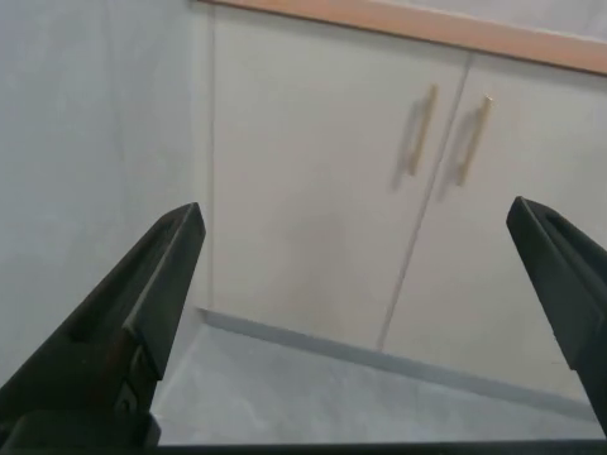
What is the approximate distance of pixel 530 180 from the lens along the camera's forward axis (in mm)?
655

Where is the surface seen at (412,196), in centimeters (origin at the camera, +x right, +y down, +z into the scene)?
(19.1, -5.4, 71.2)

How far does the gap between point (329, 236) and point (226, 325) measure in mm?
421

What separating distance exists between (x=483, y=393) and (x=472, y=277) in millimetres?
400

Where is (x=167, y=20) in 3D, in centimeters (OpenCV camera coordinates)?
(-19.9, -30.3, 61.3)

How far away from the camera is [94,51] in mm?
495

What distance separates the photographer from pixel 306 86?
2.154 ft

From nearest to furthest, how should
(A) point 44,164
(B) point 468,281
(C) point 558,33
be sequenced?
(A) point 44,164 → (C) point 558,33 → (B) point 468,281

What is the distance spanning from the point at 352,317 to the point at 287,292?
0.493 ft

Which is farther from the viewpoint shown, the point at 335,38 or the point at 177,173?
the point at 177,173

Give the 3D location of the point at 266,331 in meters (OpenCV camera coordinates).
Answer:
(-0.094, 0.261, 1.029)

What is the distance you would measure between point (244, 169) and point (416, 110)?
0.318m

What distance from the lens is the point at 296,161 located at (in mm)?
726

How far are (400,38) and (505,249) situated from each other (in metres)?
0.412

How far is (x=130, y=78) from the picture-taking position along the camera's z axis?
0.568 meters

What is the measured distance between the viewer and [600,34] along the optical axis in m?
0.589

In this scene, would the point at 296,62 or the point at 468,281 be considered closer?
the point at 296,62

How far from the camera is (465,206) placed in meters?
0.701

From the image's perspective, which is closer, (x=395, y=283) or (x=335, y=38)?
(x=335, y=38)

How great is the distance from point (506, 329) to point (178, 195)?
0.697 m

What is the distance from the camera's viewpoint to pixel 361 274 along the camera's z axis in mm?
821

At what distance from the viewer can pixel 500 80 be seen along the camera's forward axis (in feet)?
1.932

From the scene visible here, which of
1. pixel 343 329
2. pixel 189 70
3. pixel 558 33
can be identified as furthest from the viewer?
pixel 343 329
